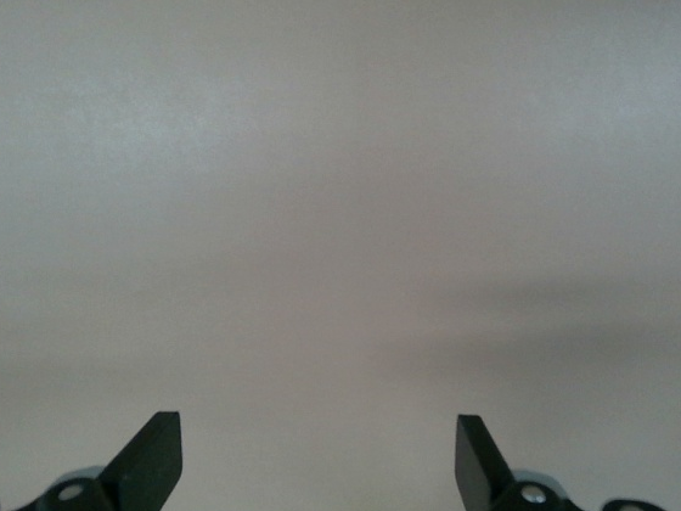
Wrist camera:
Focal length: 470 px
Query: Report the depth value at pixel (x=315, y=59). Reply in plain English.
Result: The depth is 53.6 cm.
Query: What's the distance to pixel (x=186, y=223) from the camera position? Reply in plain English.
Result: Pixel (x=186, y=223) sits about 57.0 cm away.
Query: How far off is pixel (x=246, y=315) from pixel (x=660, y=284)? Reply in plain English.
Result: About 51.6 cm, straight-line.
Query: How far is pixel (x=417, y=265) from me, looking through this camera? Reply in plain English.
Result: The depth is 57.2 cm.
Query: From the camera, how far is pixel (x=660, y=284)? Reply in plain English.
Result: Its depth is about 56.8 cm.
